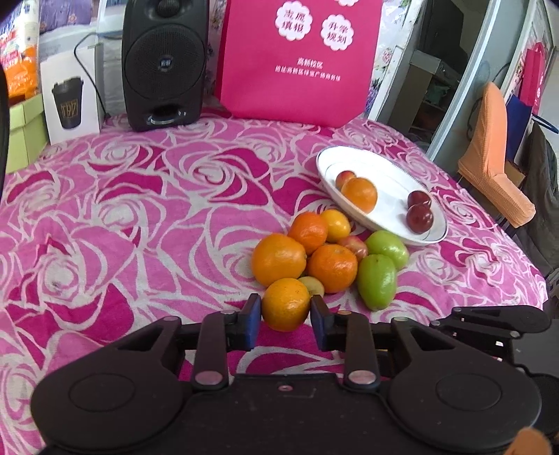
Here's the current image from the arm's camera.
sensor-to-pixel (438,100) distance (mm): 1736
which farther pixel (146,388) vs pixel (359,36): pixel (359,36)
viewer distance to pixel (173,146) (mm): 310
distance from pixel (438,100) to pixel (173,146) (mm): 2318
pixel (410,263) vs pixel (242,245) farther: pixel (410,263)
